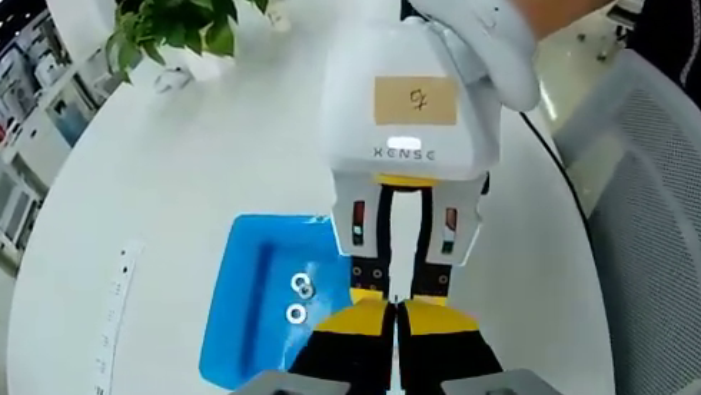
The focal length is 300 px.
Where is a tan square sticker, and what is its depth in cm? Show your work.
Location: (405, 99)
Edges: (375, 99), (457, 101)
Span in the image = √((457 − 375)² + (101 − 99)²) = 82 px
Real span ≈ 2.6 cm
Distance from the camera = focal length × real span ÷ span in the image = 300 × 2.6 ÷ 82 = 9.5 cm
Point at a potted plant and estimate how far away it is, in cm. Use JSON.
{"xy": [179, 9], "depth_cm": 37.9}
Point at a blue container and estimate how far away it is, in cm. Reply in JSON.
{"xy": [249, 338], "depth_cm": 23.4}
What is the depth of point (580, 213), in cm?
29.2
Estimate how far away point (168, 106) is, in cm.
52.4
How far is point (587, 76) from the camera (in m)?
1.645
